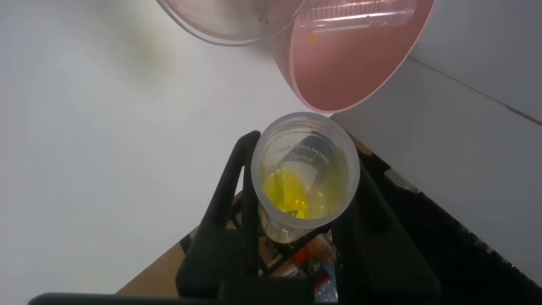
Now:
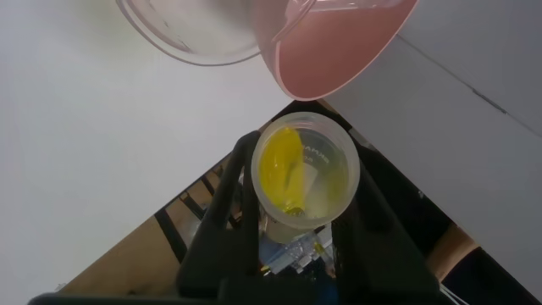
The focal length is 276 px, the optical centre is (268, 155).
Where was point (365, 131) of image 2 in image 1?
[396, 164]
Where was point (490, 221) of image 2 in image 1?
out of view
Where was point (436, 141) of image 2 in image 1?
[474, 166]
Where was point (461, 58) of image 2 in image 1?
[486, 73]
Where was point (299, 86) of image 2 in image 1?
[316, 99]
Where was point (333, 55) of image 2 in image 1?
[349, 72]
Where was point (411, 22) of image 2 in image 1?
[429, 44]
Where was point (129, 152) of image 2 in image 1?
[156, 168]
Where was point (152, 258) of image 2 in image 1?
out of view
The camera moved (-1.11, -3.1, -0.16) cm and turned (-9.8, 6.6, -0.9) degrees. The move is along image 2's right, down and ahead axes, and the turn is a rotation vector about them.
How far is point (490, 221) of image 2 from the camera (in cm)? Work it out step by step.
Match in image 1: out of view, so can't triangulate
Estimated depth: about 47.7 cm
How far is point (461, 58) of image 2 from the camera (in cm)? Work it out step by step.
Match in image 1: (486, 73)
Lens distortion: small
With the camera's turn undone = (486, 73) rotated by (9.8, -6.6, 0.9) degrees = (452, 31)
Disparity in y = 31 - 58 = -27 px
Pixels from centre = 31 - 155 = -124 px
Depth = (focal length * move down - pixels from centre * move ahead) / disparity = (276 * (-3.1) - (-124) * (-0.16)) / (-27) = (-855.6 - 19.84) / (-27) = -875.44 / (-27) = 32.4 cm
